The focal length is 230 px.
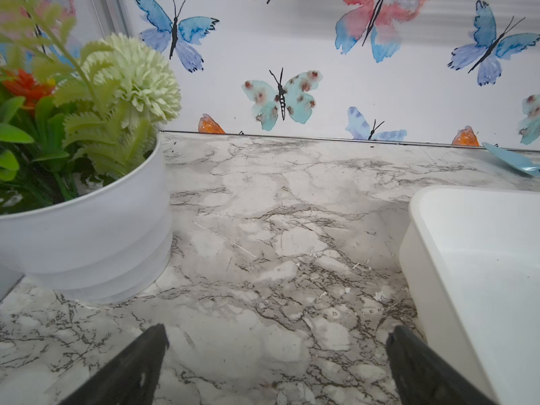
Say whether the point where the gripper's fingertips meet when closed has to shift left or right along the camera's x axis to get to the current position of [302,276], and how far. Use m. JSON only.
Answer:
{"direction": "right", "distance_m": 0.031}

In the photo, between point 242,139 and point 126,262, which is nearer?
point 126,262

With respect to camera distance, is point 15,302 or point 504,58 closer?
point 15,302

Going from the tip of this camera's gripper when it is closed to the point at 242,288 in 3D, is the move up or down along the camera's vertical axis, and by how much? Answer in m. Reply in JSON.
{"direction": "down", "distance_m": 0.024}

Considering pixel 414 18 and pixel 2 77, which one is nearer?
pixel 2 77

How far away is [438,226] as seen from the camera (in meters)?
0.234

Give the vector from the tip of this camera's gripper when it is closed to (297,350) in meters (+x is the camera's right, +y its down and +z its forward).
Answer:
(0.021, 0.057, 0.082)

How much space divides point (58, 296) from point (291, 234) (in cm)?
22.6

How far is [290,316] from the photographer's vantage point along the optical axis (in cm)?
19.6

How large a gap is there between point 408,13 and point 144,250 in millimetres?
484

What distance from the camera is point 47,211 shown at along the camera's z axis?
116mm

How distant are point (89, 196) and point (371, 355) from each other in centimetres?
21.8

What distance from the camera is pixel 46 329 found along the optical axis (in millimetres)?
182

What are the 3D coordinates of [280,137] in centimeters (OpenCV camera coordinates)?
(2.3, -11.9, 44.9)

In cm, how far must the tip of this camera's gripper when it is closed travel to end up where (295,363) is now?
10.0

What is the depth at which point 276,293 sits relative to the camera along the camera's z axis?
0.211 m

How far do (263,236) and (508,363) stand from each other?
225 mm

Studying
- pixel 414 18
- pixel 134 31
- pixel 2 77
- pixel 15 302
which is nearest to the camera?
pixel 2 77

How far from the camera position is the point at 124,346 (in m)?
0.175

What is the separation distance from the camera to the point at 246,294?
0.209 metres

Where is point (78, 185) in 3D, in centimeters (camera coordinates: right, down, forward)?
(-14.3, -1.2, 17.1)

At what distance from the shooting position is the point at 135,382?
2.98 inches

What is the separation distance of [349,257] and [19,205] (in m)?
0.265

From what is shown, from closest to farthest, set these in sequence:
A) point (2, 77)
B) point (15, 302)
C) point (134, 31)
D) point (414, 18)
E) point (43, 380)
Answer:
point (2, 77), point (43, 380), point (15, 302), point (414, 18), point (134, 31)

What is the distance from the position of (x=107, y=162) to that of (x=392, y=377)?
19.5 centimetres

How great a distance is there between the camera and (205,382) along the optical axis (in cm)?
16.0

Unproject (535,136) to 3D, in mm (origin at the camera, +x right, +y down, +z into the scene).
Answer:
(531, -123, 449)
